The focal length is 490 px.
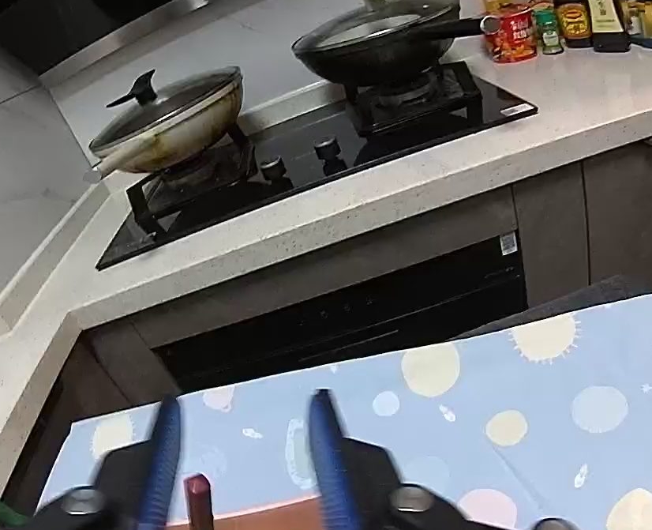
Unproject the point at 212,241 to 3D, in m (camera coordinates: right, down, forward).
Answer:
(-0.160, -0.034, 0.684)

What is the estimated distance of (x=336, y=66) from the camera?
780mm

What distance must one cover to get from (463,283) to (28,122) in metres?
0.949

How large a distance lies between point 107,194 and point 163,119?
0.513m

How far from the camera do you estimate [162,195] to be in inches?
34.86

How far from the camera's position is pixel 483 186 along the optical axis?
0.613m

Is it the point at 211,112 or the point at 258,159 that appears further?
the point at 258,159

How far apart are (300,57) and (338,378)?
61.6 cm

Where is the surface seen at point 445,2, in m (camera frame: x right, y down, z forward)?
(0.223, -0.451, 0.749)

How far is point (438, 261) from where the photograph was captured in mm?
685

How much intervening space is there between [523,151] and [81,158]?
3.348 ft

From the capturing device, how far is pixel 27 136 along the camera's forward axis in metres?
0.897

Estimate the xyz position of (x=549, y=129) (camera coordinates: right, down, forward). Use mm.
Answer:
(317, -188, 615)

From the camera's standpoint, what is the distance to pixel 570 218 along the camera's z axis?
66.4cm

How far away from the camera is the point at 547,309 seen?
433 millimetres

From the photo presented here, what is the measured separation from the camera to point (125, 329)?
70.4 cm

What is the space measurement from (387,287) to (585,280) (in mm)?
341

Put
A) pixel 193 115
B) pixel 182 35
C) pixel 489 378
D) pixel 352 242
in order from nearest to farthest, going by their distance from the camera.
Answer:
pixel 489 378, pixel 352 242, pixel 193 115, pixel 182 35

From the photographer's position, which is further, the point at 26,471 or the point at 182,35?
the point at 182,35

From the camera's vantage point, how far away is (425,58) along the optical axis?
759mm

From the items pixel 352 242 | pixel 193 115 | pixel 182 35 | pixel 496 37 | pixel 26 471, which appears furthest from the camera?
pixel 182 35

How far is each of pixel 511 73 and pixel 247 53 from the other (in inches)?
23.04
